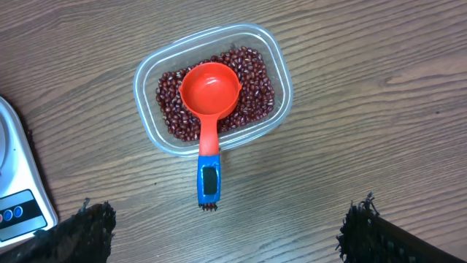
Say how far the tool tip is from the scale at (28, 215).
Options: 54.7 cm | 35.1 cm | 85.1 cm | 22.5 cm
35.1 cm
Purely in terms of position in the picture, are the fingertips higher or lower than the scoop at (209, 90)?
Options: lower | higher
lower
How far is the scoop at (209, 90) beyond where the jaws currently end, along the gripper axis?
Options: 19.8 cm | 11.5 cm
19.8 cm
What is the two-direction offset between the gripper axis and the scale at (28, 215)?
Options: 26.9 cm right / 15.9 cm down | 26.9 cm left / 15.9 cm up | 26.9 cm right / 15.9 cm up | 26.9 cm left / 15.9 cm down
26.9 cm left / 15.9 cm down
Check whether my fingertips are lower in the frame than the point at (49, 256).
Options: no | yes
no
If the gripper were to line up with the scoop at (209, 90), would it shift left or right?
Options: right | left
left
